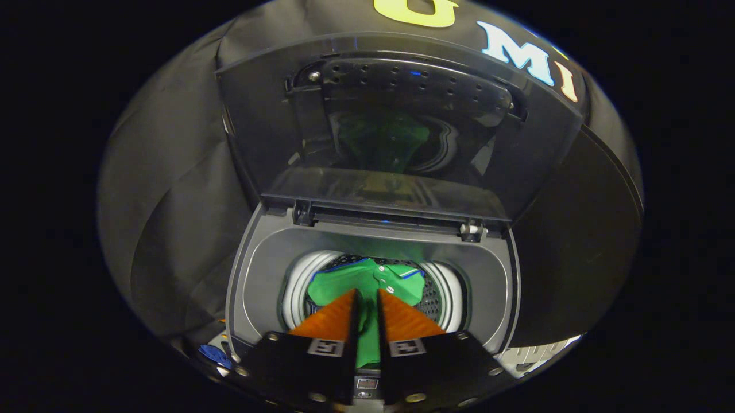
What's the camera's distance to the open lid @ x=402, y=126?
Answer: 0.145 meters, roughly.
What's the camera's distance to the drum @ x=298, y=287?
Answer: 0.248 meters, roughly.
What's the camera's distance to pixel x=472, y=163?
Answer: 0.165 meters, roughly.
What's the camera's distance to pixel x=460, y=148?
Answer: 0.154 meters, roughly.
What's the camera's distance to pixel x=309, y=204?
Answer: 0.231 meters, roughly.
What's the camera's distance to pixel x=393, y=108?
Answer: 0.131 meters, roughly.
